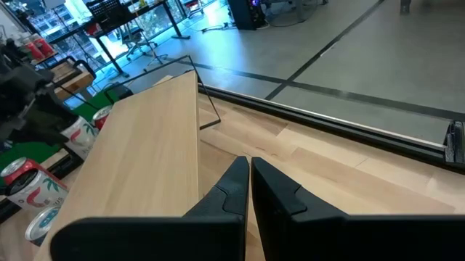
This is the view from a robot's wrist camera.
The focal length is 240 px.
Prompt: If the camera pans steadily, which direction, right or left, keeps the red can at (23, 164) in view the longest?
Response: left

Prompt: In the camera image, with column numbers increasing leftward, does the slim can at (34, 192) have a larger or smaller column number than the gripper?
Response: larger

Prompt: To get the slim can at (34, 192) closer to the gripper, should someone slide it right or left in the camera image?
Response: right

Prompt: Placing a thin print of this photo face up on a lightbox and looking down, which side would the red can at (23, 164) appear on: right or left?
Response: left

